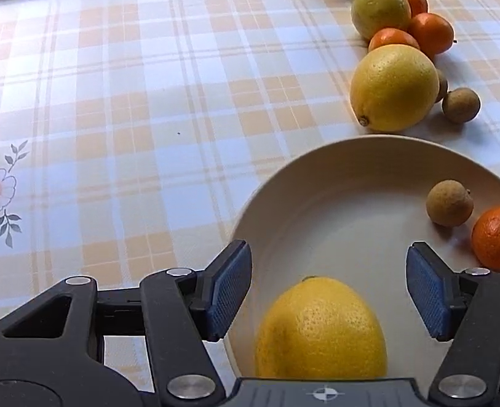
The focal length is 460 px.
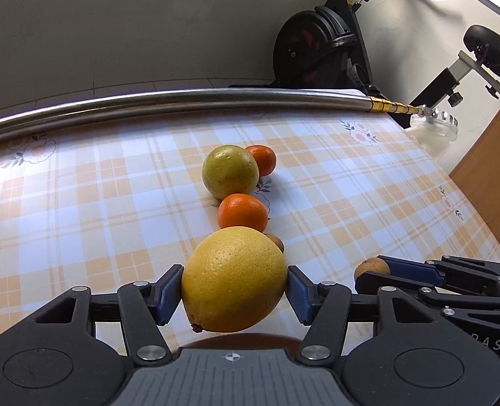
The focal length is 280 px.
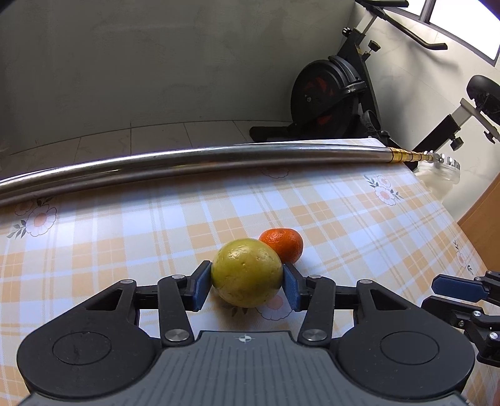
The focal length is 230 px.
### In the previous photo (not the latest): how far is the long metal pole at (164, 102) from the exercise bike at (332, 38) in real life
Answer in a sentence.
distance from the exercise bike at (332, 38) to the long metal pole at (164, 102) is roughly 37.6 inches

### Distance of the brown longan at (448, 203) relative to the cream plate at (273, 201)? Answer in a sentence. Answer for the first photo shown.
From the cream plate at (273, 201) to the brown longan at (448, 203) it is 3.9 inches.

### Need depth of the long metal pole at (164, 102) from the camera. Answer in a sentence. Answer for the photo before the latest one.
Judging by eye, the long metal pole at (164, 102) is 11.6 inches from the camera.

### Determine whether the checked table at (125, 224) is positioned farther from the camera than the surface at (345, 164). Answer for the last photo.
No

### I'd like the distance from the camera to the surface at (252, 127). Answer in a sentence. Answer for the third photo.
The camera sees the surface at (252, 127) at a depth of 48.5 inches.

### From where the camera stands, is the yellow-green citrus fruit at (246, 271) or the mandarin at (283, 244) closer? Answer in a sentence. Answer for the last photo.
When the yellow-green citrus fruit at (246, 271) and the mandarin at (283, 244) are compared by distance to the camera, the closer is the yellow-green citrus fruit.

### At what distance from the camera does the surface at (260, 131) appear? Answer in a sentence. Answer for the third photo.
Looking through the camera, the surface at (260, 131) is about 48.0 inches away.

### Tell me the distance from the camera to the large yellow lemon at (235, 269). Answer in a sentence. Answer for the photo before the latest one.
In camera coordinates, the large yellow lemon at (235, 269) has a depth of 4.8 inches.

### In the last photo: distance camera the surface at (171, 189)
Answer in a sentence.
Along the camera's viewing axis, the surface at (171, 189) is 8.8 inches out.

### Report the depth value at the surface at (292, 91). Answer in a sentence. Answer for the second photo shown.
Judging by eye, the surface at (292, 91) is 15.0 inches from the camera.

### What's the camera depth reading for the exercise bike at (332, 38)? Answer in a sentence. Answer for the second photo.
Looking through the camera, the exercise bike at (332, 38) is about 37.3 inches away.

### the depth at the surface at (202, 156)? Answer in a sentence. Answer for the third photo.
Seen from the camera, the surface at (202, 156) lies at a depth of 9.2 inches.

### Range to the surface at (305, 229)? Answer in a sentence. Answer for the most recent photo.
The range from the camera to the surface at (305, 229) is 8.8 inches.

